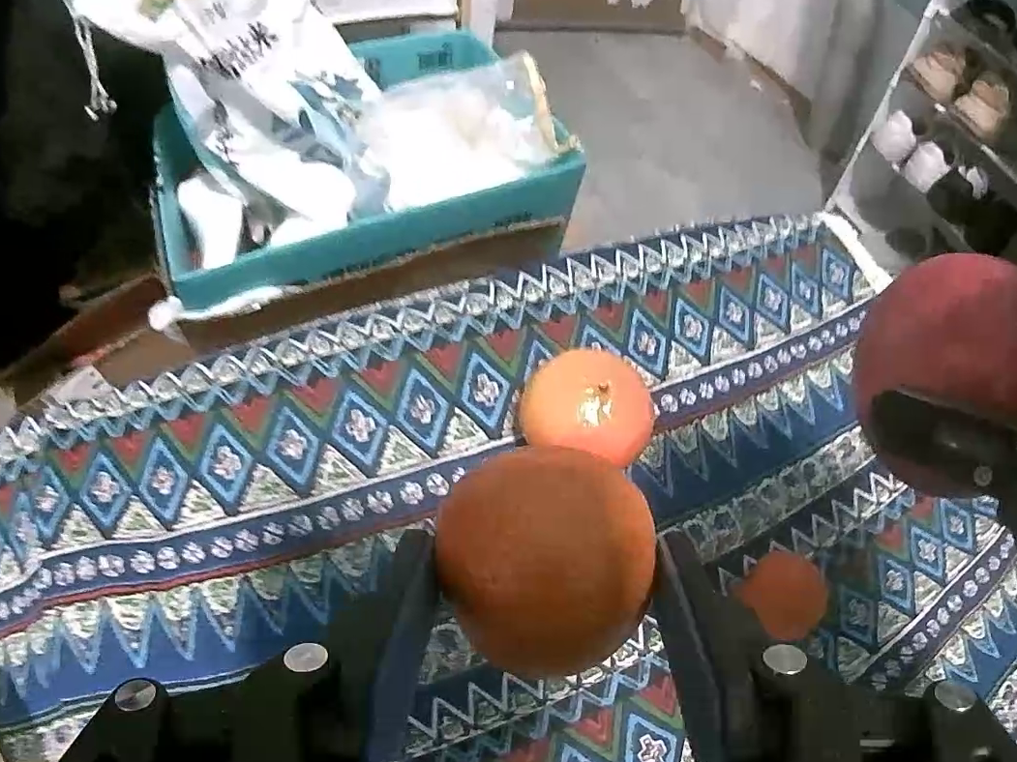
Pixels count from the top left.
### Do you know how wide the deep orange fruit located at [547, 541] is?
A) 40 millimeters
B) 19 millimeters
A) 40 millimeters

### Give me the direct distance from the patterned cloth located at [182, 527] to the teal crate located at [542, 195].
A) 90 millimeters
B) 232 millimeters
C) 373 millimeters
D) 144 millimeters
C) 373 millimeters

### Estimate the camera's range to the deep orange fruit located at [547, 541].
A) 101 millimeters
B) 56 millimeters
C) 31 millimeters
A) 101 millimeters

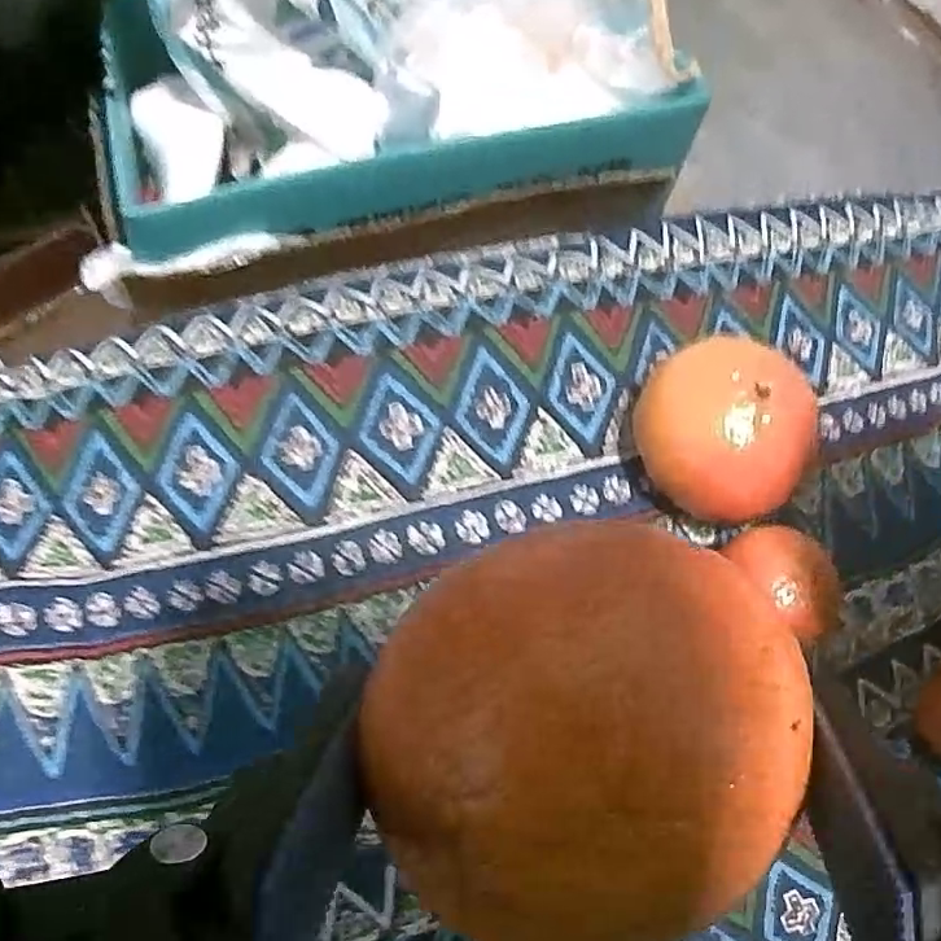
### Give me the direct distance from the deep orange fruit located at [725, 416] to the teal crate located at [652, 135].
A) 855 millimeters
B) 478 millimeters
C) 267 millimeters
C) 267 millimeters

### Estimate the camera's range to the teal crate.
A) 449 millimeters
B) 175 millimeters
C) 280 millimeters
A) 449 millimeters

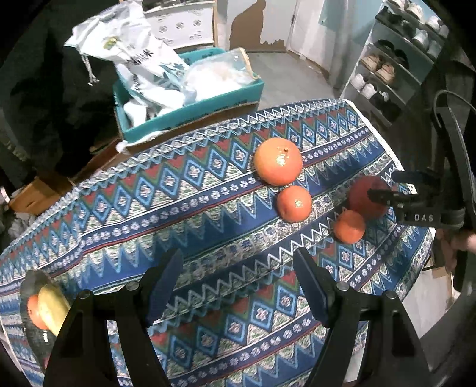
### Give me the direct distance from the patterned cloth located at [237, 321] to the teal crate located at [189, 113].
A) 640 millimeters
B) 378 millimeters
B) 378 millimeters

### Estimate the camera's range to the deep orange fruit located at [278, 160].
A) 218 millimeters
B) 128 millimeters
A) 218 millimeters

